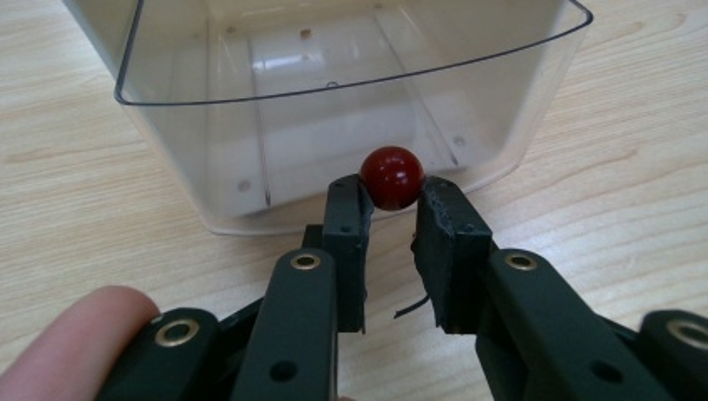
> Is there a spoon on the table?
No, no spoon is visible.
> whats closer to the camera the surface at x=346, y=211 or the surface at x=583, y=52
the surface at x=346, y=211
> Camera distance of the surface at x=697, y=221?
15.6 centimetres
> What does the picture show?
A black gripper pinches a small, glossy dark red ball beside a clear plastic bin on a light wood-grain surface, with part of a finger at the lower left.
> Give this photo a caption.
A dark gripper holds a shiny red ball in front of a clear plastic container.
> How far does the camera sit from the red knob near x=393, y=176?
10.5 centimetres
